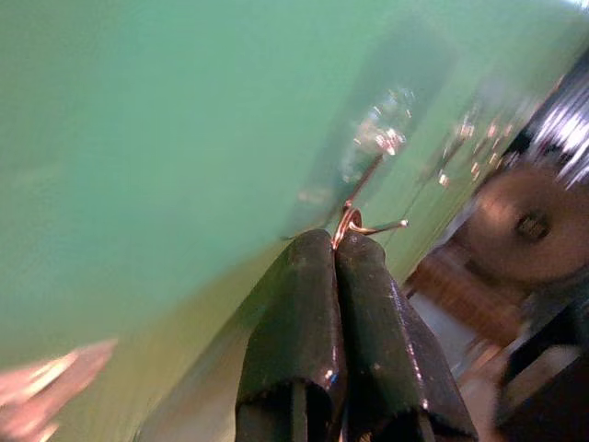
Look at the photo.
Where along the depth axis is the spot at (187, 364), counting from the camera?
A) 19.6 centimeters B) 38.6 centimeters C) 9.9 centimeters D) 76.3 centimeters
C) 9.9 centimeters
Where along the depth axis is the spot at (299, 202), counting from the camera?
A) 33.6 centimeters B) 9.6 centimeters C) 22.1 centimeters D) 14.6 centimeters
B) 9.6 centimeters
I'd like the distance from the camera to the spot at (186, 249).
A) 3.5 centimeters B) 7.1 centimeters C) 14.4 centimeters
B) 7.1 centimeters
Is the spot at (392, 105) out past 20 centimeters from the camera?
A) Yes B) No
B) No
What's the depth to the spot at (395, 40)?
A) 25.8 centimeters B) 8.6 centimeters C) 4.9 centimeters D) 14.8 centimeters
B) 8.6 centimeters
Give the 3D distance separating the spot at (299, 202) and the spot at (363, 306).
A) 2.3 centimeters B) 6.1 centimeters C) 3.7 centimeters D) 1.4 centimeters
C) 3.7 centimeters
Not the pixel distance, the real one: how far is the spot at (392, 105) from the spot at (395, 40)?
1.9 centimeters
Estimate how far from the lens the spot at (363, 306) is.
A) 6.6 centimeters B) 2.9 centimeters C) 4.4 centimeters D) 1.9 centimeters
A) 6.6 centimeters
